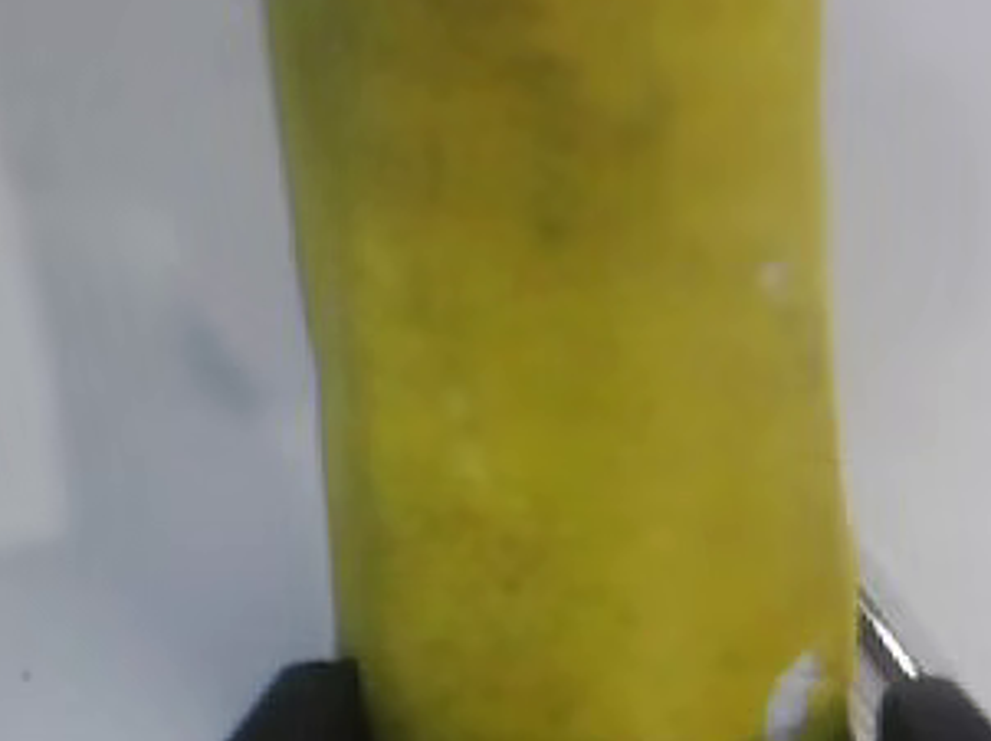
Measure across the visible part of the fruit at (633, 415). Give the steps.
Actual size ≈ 3.4 cm
Endpoints: (323, 434), (834, 404)
Size in pixels = √((834 − 323)² + (434 − 404)²) = 512 px
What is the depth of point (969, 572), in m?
0.178
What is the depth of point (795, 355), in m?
0.105
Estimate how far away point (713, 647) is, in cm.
10.0
